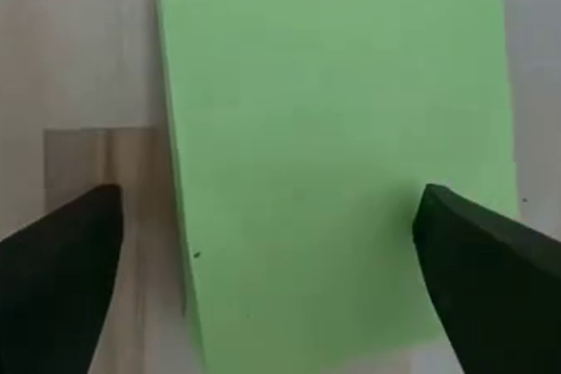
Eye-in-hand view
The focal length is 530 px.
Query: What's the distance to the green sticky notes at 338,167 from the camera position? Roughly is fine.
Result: About 11 centimetres from the camera.
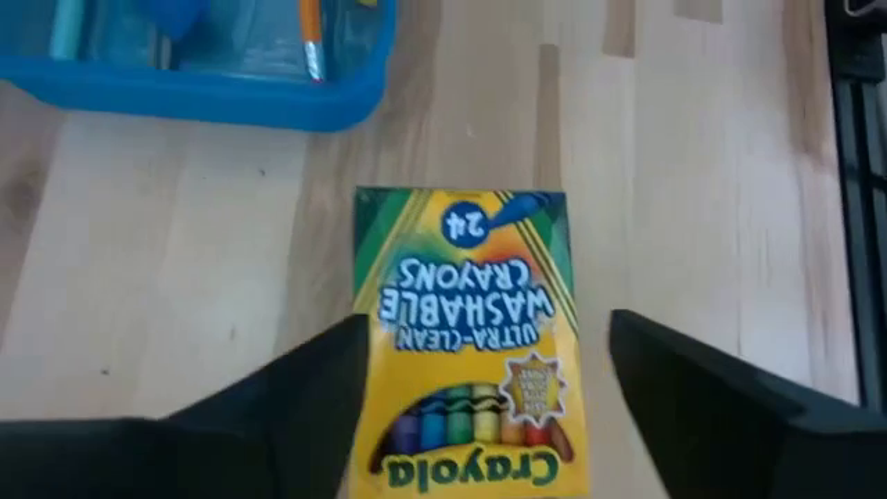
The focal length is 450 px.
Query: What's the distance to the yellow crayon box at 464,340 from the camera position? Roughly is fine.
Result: About 14 centimetres from the camera.
